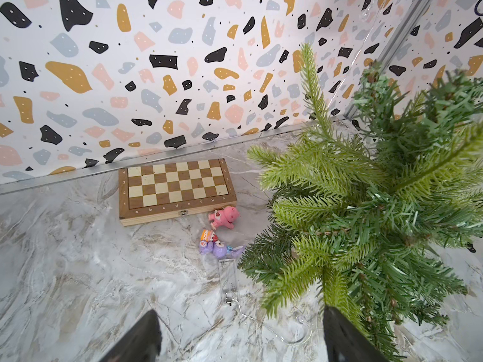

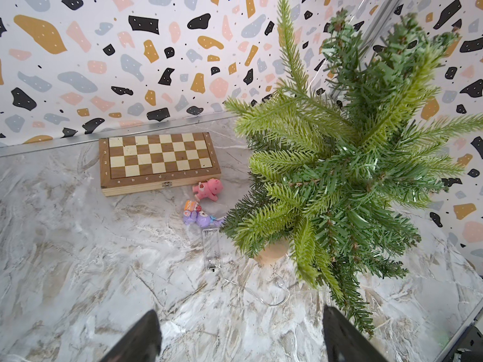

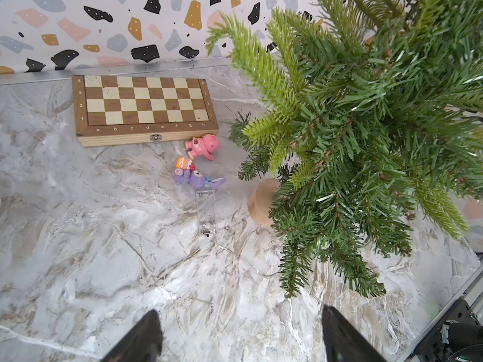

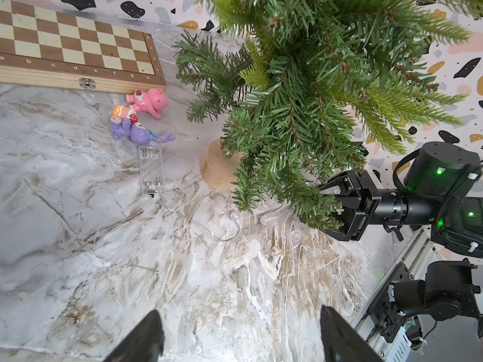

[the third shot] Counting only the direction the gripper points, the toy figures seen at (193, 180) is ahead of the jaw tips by 293mm.
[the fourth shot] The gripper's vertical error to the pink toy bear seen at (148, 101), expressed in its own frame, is 61mm up.
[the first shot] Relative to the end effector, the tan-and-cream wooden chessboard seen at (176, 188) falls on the left.
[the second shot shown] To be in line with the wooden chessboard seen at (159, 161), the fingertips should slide 180mm left.
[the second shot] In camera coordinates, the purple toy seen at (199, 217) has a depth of 429mm.
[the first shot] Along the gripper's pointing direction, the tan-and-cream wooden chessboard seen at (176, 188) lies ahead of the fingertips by 363mm.
